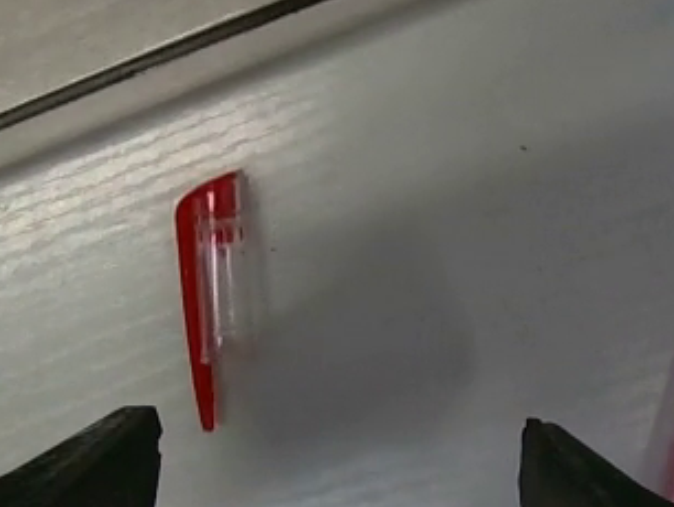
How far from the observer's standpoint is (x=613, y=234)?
0.166 m

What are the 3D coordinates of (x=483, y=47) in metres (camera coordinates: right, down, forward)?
(0.027, -0.037, 0.162)

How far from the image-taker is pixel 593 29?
0.160 meters

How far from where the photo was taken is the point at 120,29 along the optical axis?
16.3 centimetres

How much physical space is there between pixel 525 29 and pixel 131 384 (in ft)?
0.336

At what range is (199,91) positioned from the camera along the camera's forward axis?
166mm

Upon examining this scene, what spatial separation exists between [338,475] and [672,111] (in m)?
0.096

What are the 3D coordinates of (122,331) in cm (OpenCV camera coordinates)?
(-4.3, 1.6, 17.3)

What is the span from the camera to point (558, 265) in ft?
0.548

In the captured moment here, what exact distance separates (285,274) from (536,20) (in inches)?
2.61

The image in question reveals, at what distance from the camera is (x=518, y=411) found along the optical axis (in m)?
0.172

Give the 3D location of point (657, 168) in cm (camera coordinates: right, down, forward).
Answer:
(6.1, -1.6, 16.4)

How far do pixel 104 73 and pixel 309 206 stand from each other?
0.146 feet

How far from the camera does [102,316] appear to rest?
0.567ft

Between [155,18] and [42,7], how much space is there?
21 mm

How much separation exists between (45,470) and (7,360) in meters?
0.071

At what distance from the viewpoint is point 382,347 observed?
0.562 ft

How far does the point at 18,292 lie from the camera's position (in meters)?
0.173
